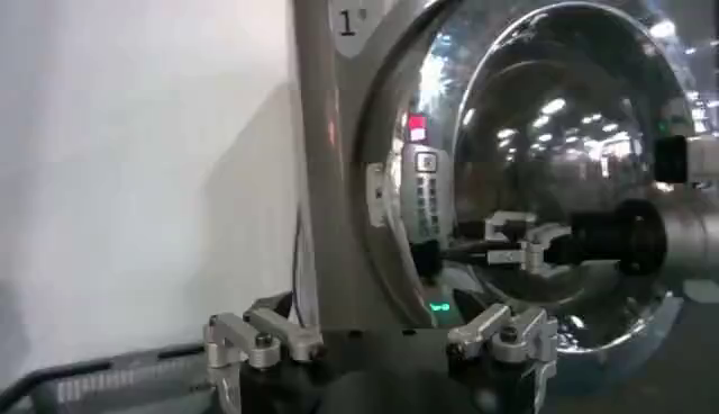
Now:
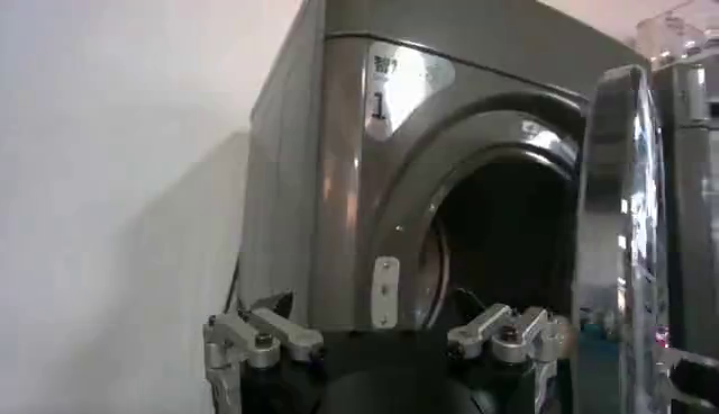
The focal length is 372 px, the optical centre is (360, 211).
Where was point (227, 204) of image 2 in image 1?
[282, 152]
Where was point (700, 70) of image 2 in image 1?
out of view
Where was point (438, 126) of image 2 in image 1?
[412, 30]
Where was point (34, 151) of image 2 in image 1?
[126, 134]
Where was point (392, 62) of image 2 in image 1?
out of view
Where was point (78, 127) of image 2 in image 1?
[151, 108]
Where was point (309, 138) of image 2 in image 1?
[294, 69]
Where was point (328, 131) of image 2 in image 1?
[305, 58]
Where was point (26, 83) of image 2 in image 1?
[109, 79]
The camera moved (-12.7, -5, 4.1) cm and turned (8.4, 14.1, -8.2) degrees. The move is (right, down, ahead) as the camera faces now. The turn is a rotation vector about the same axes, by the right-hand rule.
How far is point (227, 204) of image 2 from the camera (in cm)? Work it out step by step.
Same point in image 1: (282, 152)
Lens distortion: small
Corrected for the turn = (282, 152) rotated by (-8.4, -14.1, 8.2) degrees = (188, 186)
Shift in x = 188 − 227 = -39 px
Pixels from centre = 188 − 360 = -172 px
Depth = (focal length × move right − pixels from centre × move ahead) / shift = (372 × (-12.7) − (-172) × 4.1) / (-39) = (-4724.4 − (-705.2)) / (-39) = -4019.2 / (-39) = 103.1 cm
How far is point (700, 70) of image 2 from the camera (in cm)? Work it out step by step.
Same point in image 1: out of view, so can't triangulate
Depth ≈ 71.6 cm
